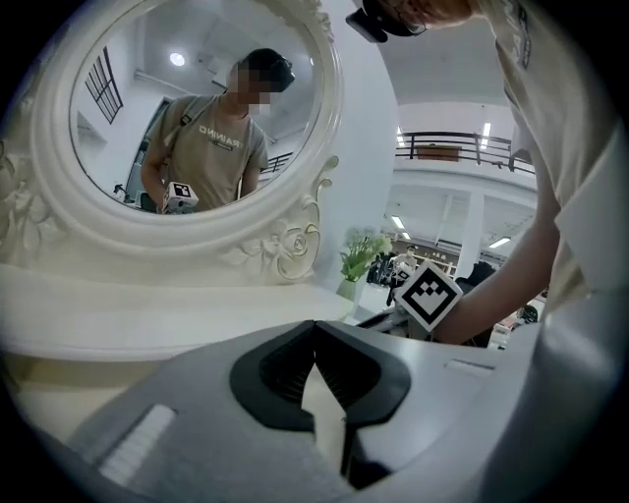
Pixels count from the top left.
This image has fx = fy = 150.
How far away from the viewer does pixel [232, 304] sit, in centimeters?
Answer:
19.2
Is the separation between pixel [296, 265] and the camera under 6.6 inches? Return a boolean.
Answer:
False
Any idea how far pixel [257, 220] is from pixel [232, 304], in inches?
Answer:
5.2
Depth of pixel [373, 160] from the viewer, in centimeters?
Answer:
54.4
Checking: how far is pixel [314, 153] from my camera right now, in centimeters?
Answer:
28.1
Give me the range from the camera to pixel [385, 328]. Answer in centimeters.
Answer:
18.1
